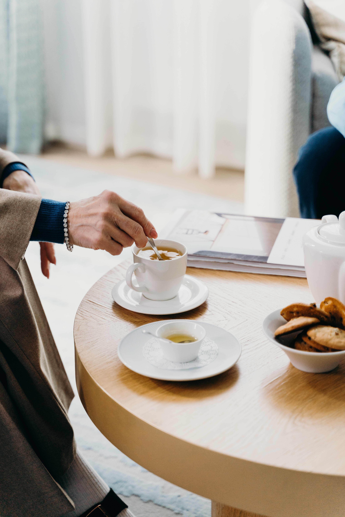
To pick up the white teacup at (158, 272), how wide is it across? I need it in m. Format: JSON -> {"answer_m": 0.103}
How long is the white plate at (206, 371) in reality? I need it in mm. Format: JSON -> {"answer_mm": 171}
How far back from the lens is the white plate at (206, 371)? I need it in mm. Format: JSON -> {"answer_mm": 1000}
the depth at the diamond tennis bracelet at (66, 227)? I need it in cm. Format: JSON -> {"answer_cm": 119.0}
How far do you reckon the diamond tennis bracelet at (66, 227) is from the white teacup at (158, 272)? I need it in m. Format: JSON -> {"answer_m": 0.163}
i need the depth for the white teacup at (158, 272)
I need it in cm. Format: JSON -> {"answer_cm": 117.1}
